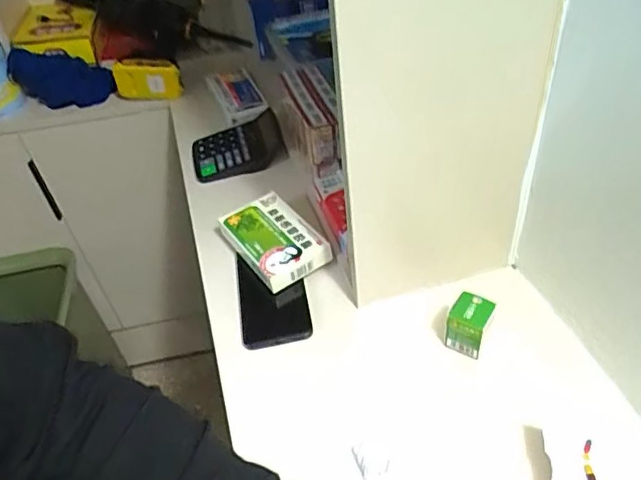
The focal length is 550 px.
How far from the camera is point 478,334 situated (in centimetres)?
55.5

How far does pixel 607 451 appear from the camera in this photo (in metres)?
0.491

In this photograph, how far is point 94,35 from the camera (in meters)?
1.042

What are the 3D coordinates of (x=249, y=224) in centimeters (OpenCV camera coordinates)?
(-9.0, -2.0, 70.0)

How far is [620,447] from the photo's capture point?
49.1cm

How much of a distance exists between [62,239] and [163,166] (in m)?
0.313

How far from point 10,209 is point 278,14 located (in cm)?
66.6

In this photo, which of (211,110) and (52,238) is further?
(52,238)

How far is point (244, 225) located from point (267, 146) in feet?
0.641

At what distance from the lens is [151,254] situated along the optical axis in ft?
3.920

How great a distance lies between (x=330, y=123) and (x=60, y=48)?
0.577 meters

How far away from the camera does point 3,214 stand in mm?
1130

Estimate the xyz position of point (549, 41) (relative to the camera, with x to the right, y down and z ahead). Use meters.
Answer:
(0.203, -0.176, 0.479)

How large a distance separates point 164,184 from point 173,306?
12.46 inches

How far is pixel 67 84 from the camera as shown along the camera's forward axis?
0.996 meters

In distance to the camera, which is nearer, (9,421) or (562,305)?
(9,421)

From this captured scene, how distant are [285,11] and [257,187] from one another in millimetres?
329

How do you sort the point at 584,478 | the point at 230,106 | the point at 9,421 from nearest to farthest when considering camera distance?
the point at 9,421 → the point at 584,478 → the point at 230,106

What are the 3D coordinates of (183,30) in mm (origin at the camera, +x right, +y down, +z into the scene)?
(-237, -363, 959)

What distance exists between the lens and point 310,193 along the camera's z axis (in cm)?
79.3

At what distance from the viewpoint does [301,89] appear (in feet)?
2.234

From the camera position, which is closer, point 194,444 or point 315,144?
point 194,444

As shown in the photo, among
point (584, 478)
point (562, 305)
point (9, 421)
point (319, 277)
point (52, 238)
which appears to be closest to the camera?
point (9, 421)
